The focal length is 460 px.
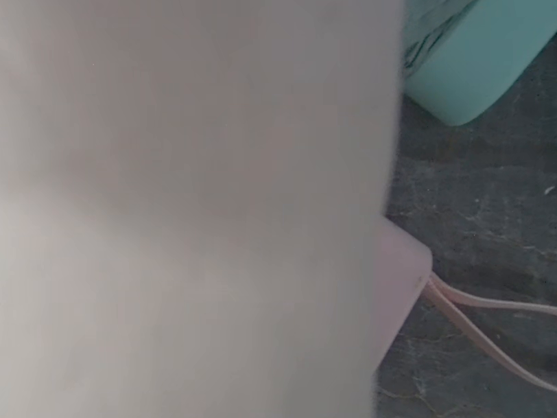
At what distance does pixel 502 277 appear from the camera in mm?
188

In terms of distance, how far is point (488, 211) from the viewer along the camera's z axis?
0.19 m

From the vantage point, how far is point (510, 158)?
0.624 feet

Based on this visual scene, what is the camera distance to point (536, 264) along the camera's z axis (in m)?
0.19

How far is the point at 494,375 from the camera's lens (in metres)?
0.19

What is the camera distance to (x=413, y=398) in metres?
0.18

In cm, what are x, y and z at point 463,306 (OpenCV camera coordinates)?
(5.9, 3.2, 18.6)

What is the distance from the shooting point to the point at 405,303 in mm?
155

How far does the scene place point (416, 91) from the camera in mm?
174

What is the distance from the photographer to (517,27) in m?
0.17

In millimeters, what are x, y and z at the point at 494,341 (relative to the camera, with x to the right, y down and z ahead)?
(69, 43, 186)

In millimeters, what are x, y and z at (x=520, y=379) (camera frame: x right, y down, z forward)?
(77, 55, 187)
